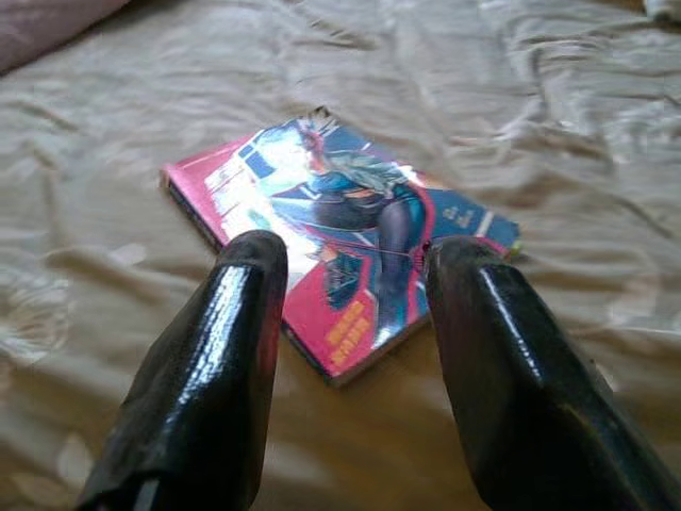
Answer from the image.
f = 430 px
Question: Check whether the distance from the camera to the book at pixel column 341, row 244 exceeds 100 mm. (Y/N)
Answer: Y

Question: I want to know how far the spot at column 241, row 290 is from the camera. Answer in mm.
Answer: ~69 mm

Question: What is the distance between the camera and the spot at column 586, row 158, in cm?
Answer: ~35.2 cm

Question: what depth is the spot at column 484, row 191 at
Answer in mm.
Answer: ~311 mm

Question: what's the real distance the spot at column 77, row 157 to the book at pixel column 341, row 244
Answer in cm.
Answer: ~23.0 cm

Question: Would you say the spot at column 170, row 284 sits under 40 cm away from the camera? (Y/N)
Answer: Y

